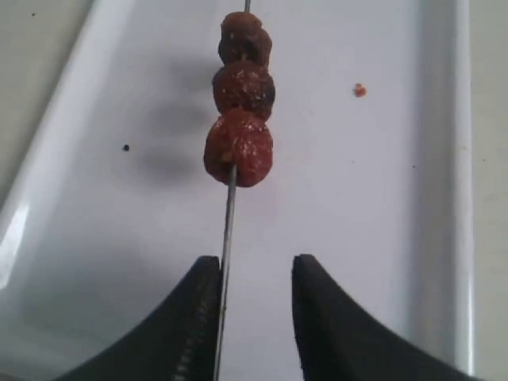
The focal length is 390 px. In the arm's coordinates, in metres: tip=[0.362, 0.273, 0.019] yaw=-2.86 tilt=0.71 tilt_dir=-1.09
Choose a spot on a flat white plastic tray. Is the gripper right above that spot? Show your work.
Flat white plastic tray: pixel (381, 199)
Where the gripper would land: (270, 291)
Offset right in the image: about 0.046 m
Offset up in the image: about 0.038 m
Image right, in the arm's axes = (cos(yaw), sin(yaw)) = (cos(-2.86), sin(-2.86)) = (-0.961, -0.278)
Image up, in the arm's axes = (-sin(yaw), cos(yaw)) = (0.278, -0.961)
Move = offset right * image right + offset up * image up = 0.046 * (-0.961, -0.278) + 0.038 * (0.278, -0.961) = (-0.034, -0.049) m
Target = tip + move = (0.362, 0.273) + (-0.034, -0.049) = (0.328, 0.224) m
Distance to move = sqrt((-0.034)^2 + (-0.049)^2) = 0.060 m
Lined up (within 0.02 m)? 0.060 >= 0.02, so no
